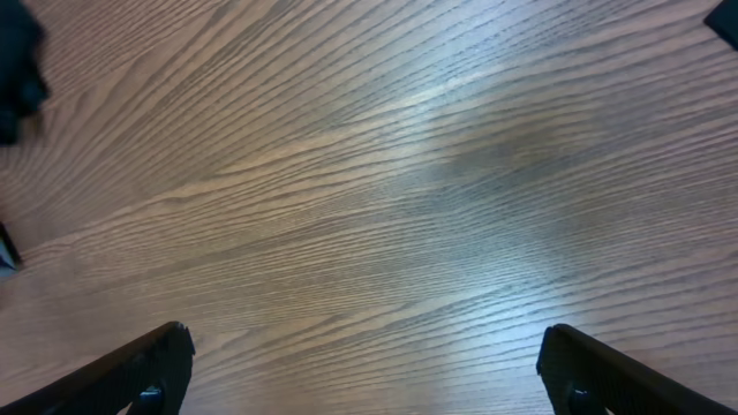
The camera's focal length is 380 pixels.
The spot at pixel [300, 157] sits 12.5 inches from the camera.
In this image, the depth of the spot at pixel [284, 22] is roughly 11.2 inches.
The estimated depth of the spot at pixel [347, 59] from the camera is 11.0 inches.
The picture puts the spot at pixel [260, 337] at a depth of 15.6 inches.
